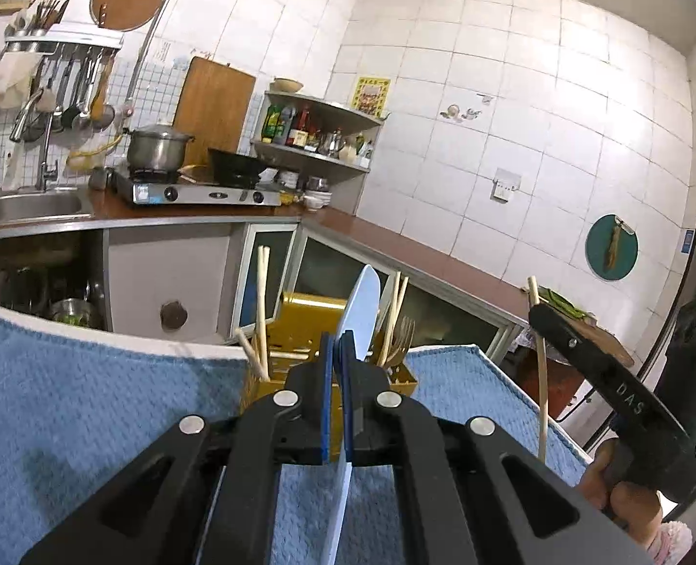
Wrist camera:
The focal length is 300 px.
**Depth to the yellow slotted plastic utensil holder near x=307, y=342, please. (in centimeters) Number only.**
29.9

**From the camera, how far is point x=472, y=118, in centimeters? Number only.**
139.0

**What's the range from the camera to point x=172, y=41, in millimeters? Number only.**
866

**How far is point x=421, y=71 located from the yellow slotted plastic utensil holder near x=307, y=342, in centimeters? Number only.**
185.4

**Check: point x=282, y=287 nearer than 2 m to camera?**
Yes

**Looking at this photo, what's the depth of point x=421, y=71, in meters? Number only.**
1.470

